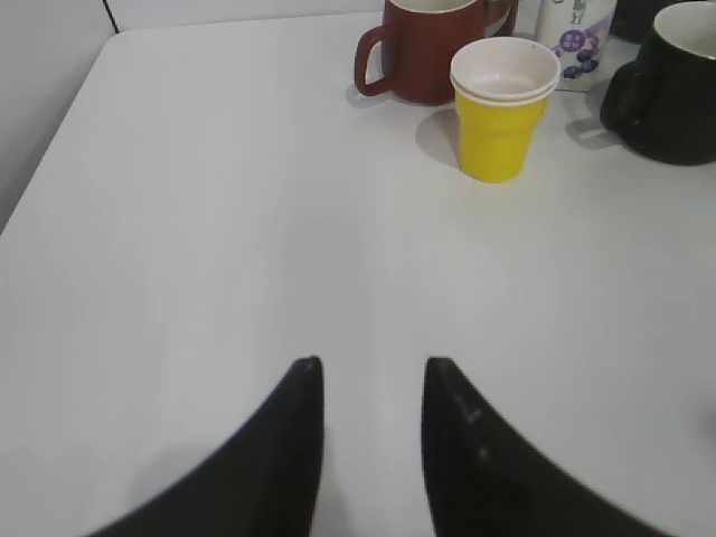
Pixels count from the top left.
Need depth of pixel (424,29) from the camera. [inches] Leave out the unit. 17.1
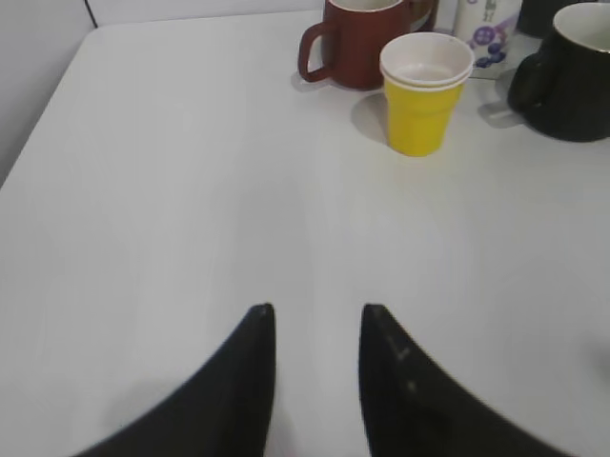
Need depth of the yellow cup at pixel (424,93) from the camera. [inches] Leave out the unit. 14.3
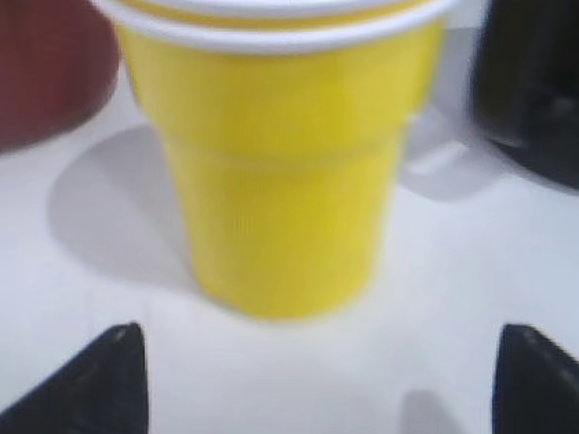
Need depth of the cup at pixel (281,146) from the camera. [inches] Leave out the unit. 4.4
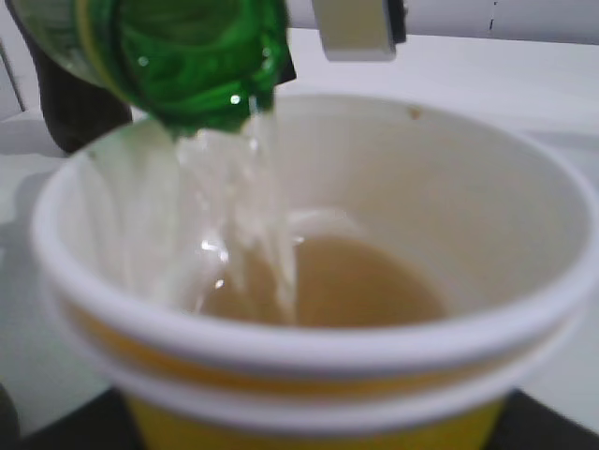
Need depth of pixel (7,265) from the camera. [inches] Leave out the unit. 9.2
